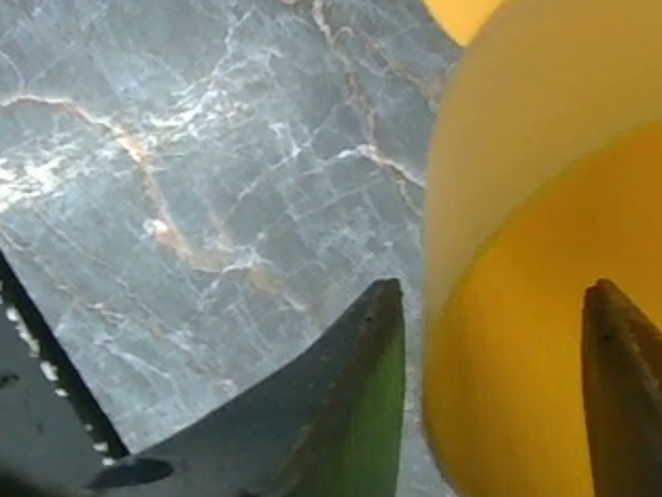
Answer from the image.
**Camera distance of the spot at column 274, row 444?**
8.5 cm

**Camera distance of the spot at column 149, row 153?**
27.2 cm

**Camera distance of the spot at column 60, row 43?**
25.7 cm

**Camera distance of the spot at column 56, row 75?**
26.1 cm

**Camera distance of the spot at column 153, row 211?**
28.0 cm

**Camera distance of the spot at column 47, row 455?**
31.8 cm

